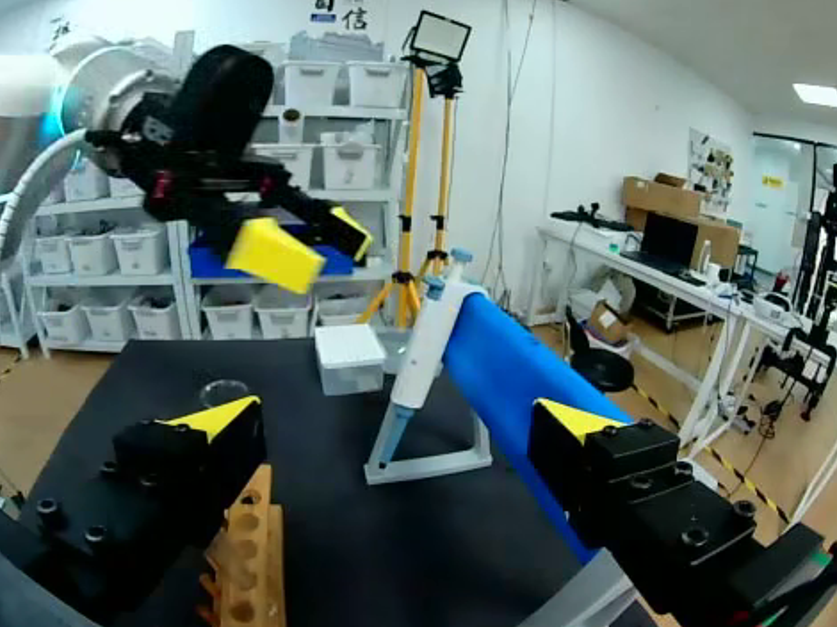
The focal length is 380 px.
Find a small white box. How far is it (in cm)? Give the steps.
Position in the image: (349, 353)
Endpoints: (318, 362), (383, 356)
Apparent size = sqrt((383 - 318)**2 + (362 - 356)**2) = 65 px
True size ~ 10.5 cm
Depth = focal length * true size / apparent size = 380 * 10.5 / 65 = 61.4 cm
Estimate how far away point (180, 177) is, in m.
0.172
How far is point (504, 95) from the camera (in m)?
2.387
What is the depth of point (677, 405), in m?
1.621
